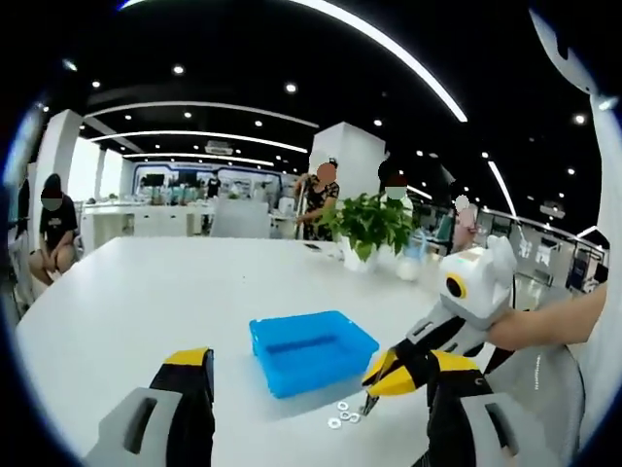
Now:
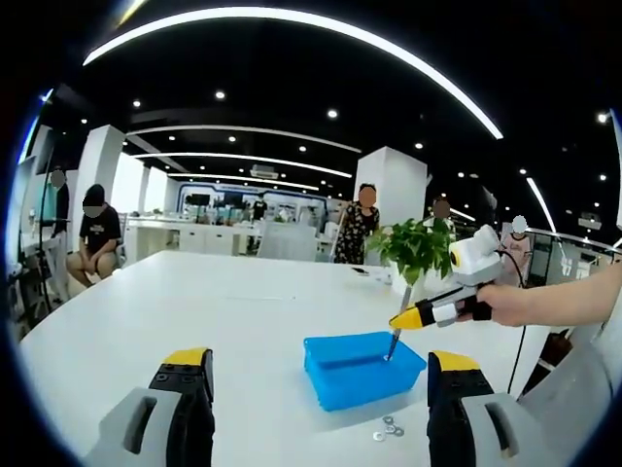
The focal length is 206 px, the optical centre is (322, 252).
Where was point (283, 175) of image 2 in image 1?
[238, 151]
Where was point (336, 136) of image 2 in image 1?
[293, 111]
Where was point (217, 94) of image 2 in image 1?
[175, 69]
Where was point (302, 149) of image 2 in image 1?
[258, 124]
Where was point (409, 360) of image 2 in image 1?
[360, 341]
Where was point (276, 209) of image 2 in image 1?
[230, 186]
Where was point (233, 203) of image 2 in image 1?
[188, 182]
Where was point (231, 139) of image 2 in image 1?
[187, 115]
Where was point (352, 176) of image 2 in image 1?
[307, 151]
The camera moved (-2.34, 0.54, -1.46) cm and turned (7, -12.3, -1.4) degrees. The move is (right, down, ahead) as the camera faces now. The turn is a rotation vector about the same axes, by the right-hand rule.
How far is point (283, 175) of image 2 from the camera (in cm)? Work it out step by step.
Match in image 1: (238, 151)
Lens distortion: too large to triangulate
Depth by eye ~ 490.6 cm
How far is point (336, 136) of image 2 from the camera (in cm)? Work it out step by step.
Match in image 1: (293, 111)
Lens distortion: too large to triangulate
Depth by eye ~ 322.3 cm
